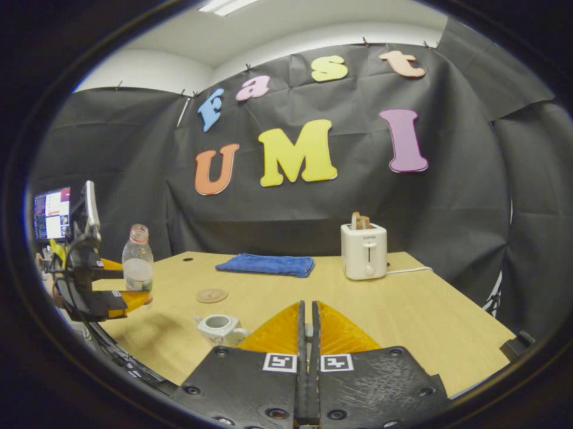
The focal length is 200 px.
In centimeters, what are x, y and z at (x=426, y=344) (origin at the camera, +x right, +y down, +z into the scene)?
(20.7, 23.3, 16.4)

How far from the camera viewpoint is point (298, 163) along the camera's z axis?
812 millimetres

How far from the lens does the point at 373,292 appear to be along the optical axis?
1.325 ft

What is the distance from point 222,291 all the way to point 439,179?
85.6 cm

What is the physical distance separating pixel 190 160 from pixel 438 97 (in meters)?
1.429

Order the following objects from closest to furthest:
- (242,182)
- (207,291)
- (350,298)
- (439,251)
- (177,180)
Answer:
(350,298) → (207,291) → (439,251) → (242,182) → (177,180)

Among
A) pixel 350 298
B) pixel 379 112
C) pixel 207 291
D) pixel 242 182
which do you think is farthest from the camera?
pixel 242 182

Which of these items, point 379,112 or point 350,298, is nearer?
point 350,298

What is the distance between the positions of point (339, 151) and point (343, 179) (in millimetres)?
141

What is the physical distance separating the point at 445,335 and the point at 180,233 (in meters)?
1.341

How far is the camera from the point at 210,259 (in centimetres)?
85.3

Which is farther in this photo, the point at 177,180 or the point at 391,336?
the point at 177,180

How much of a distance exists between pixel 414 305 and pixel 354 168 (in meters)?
0.588

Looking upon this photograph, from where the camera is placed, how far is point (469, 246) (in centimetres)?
46.8

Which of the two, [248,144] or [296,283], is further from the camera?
[248,144]

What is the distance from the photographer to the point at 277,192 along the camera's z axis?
0.857 meters

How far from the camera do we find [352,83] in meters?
0.681

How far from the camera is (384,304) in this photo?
33.8cm

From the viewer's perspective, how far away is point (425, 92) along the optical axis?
488mm

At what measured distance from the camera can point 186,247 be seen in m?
1.087

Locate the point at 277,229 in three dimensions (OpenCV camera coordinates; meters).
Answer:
(-0.042, 0.077, 0.844)

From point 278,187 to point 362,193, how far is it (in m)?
0.373

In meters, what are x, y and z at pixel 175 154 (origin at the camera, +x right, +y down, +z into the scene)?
(-0.819, -0.492, 1.142)
